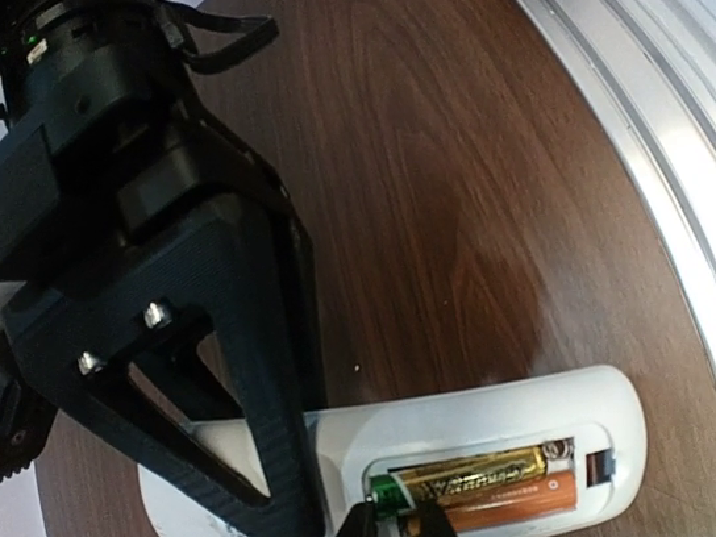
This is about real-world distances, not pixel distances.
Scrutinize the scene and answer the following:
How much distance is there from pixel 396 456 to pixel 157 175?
3.08 inches

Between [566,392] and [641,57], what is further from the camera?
[641,57]

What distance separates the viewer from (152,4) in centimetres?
9.8

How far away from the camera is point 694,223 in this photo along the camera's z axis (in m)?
0.147

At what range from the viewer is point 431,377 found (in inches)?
7.72

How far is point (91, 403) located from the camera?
82 millimetres

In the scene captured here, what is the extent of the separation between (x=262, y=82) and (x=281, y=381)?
0.954 feet

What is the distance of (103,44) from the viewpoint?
0.084 meters

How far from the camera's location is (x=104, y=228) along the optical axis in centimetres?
7.3

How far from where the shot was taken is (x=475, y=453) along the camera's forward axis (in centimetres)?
9.5

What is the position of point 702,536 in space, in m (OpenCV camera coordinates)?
(0.136, 0.106, 0.116)

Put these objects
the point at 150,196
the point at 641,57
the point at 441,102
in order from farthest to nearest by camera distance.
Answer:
the point at 441,102 > the point at 641,57 > the point at 150,196

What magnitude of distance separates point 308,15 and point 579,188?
0.824ft

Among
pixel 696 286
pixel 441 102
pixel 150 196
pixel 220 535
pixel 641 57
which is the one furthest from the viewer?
pixel 441 102

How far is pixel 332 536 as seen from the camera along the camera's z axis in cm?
9.4

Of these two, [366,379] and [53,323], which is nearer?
[53,323]

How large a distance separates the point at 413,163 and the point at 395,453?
0.164m

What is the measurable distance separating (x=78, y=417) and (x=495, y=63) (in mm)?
237

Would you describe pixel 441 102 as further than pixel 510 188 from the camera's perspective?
Yes

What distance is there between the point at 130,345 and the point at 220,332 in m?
0.021

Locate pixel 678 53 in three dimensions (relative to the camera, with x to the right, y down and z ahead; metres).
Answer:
(0.153, -0.108, 0.159)

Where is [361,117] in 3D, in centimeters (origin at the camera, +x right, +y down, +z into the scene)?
(0.1, -8.9, 25.3)

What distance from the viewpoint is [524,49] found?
20.6 cm
